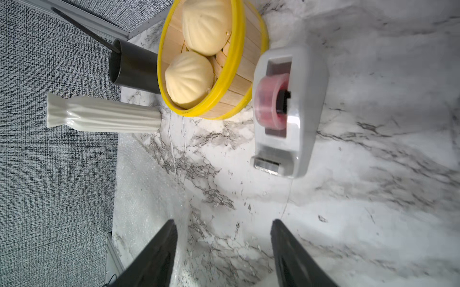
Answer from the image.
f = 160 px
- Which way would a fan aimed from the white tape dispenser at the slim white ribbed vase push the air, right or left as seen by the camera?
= left
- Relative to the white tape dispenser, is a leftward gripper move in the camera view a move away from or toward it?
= away from
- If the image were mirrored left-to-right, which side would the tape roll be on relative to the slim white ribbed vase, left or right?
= left
